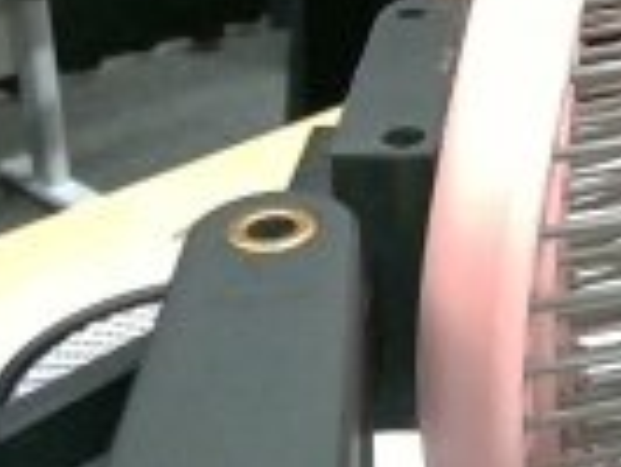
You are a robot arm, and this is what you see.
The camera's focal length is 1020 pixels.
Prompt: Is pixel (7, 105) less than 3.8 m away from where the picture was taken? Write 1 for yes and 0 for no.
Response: 1

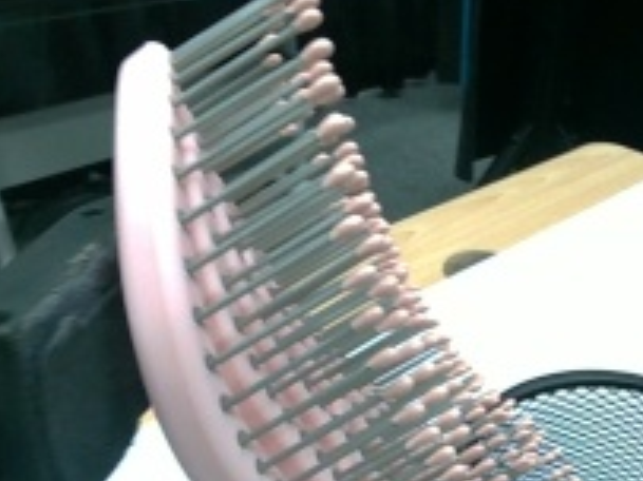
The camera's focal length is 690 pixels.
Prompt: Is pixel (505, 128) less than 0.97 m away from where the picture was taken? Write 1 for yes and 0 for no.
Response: 0

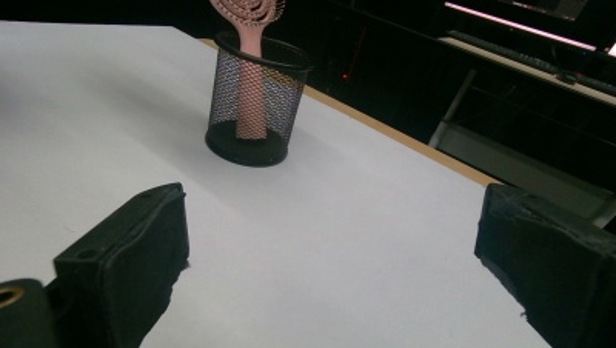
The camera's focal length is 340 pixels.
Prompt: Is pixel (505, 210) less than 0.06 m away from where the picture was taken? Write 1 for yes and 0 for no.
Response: 0

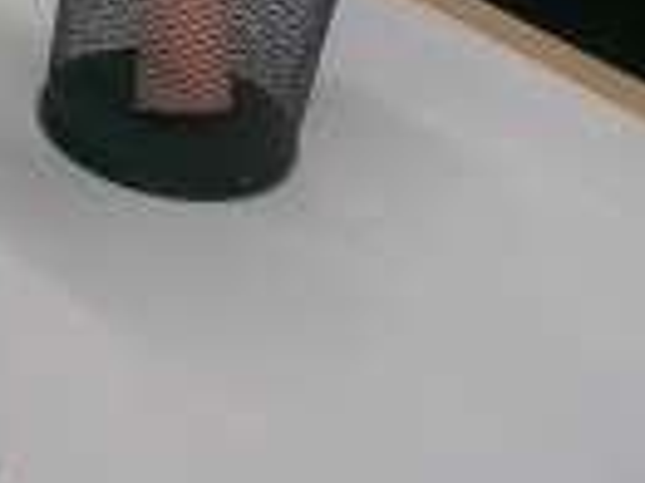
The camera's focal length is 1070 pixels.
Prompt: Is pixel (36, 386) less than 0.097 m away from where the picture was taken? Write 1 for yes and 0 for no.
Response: 0

